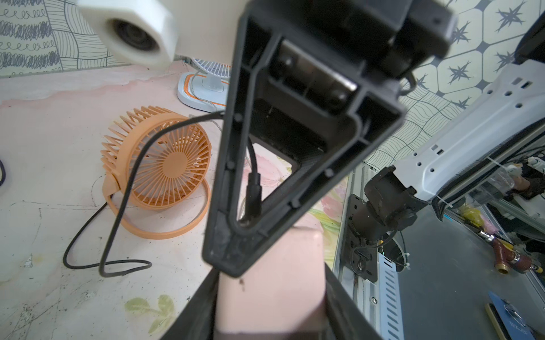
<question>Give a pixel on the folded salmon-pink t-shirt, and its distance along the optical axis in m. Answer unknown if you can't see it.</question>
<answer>unknown</answer>
<question>Locate the orange desk fan with one point. Answer unknown if you can't see it.</question>
<answer><165, 165></answer>
<question>Locate the peach plug block and estimate the distance from the camera (m). Answer unknown if you can't see it.</question>
<answer><274, 264>, 0.07 m</answer>
